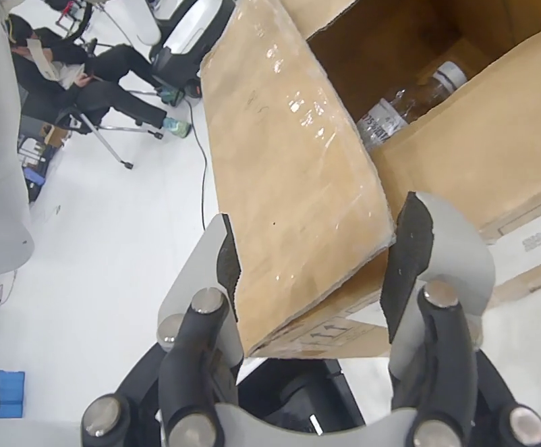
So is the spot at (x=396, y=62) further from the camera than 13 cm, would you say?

yep

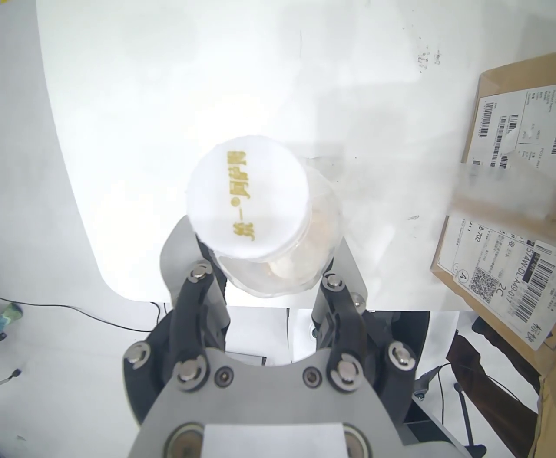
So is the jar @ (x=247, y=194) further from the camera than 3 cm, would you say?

yep

